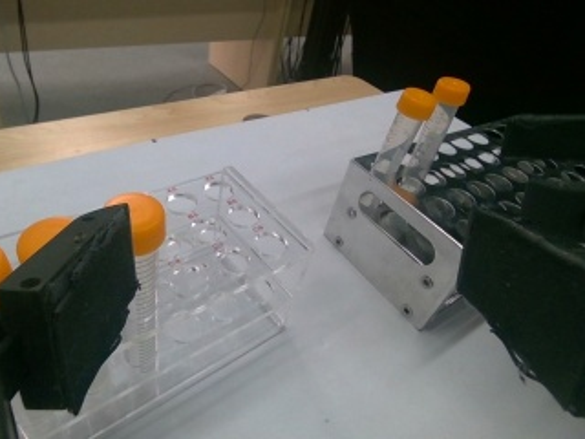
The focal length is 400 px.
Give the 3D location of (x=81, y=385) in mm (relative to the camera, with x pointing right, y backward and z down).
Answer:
(-38, -67, 30)

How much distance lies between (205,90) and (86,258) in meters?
2.10

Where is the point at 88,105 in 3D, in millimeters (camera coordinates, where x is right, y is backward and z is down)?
(-907, -1682, -509)

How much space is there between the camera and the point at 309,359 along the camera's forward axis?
23.9cm

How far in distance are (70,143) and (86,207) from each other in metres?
0.12

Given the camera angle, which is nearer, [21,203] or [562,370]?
[562,370]

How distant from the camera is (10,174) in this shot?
11.59 inches

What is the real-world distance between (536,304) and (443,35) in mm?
1273

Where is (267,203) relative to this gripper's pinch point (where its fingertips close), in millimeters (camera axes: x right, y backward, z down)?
(-14, -110, -11)

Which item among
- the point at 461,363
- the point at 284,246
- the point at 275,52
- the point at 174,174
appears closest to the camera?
the point at 284,246

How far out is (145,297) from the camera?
147 millimetres

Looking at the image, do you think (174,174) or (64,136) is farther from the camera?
(64,136)

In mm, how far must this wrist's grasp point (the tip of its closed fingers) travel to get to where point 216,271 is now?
82

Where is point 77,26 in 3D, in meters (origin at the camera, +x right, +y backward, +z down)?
(-0.717, -1.255, -0.645)

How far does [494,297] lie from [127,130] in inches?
15.90

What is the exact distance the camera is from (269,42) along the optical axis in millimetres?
1720

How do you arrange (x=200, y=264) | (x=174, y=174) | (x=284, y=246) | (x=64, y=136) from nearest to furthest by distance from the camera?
(x=200, y=264) → (x=284, y=246) → (x=174, y=174) → (x=64, y=136)

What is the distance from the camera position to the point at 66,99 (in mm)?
1678

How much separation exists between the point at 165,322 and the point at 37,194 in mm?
200

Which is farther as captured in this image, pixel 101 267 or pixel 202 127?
pixel 202 127

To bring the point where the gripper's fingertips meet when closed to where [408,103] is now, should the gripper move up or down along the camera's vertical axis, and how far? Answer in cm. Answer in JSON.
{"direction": "up", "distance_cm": 7.0}

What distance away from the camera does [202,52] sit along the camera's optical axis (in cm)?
240.1

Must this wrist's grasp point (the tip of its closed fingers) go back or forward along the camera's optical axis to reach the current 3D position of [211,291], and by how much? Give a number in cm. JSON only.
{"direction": "forward", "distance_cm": 6.3}

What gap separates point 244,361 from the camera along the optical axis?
0.23 m

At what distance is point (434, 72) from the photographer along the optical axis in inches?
48.30

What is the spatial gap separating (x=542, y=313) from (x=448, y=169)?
0.23m

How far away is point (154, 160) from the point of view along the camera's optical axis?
13.71 inches
